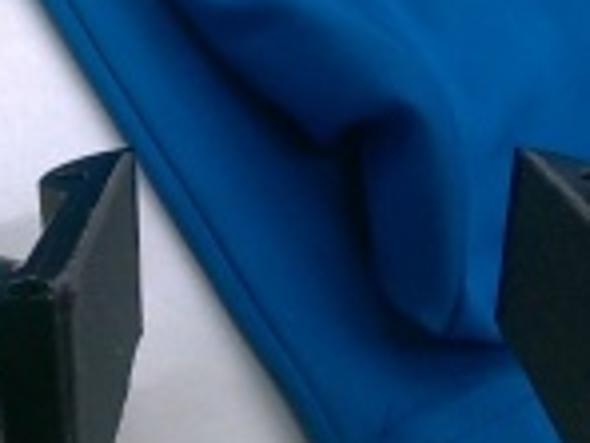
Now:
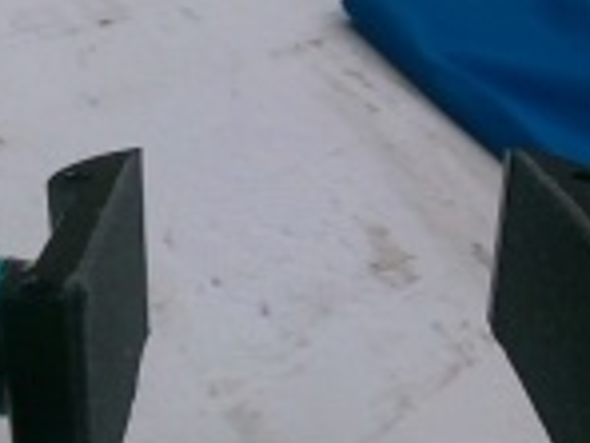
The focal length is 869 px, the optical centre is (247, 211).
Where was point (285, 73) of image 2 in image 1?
out of view
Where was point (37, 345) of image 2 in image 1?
on the gripper
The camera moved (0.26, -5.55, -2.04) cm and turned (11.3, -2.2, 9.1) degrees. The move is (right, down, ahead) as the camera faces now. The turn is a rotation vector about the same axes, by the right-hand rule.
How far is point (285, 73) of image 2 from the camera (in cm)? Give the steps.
Same point in image 1: out of view, so can't triangulate
Depth: about 28.9 cm
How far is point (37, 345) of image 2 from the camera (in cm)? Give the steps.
Same point in image 1: it moves with the camera, so can't triangulate
Depth: about 7.8 cm
